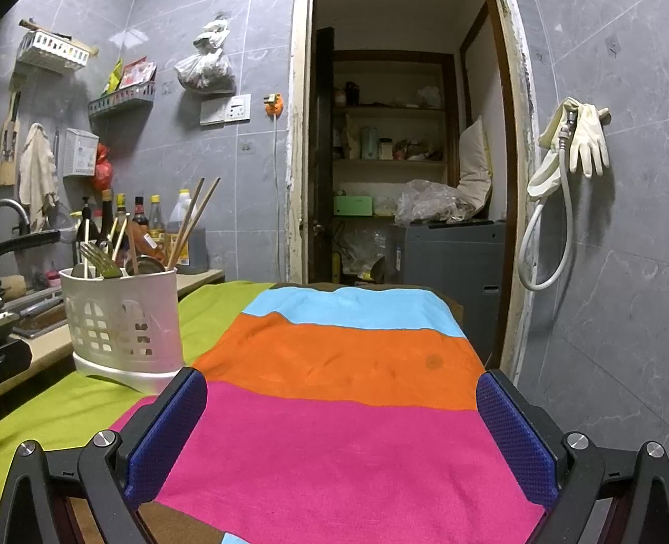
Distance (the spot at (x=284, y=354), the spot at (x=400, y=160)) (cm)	195
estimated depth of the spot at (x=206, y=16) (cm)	82
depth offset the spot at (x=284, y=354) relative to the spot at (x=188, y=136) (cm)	-51
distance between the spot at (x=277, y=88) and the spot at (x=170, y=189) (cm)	47
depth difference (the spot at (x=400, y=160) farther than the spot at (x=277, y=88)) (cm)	121
